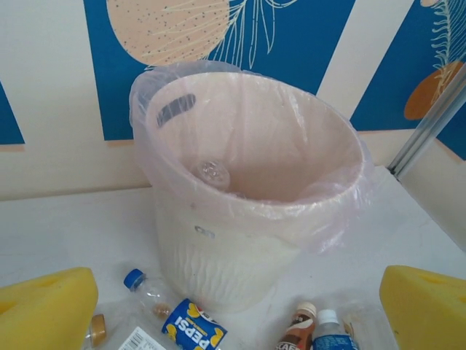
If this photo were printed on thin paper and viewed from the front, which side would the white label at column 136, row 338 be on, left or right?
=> left
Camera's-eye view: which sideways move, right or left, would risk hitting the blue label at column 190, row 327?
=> left
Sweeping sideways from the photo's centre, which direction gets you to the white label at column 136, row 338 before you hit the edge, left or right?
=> left
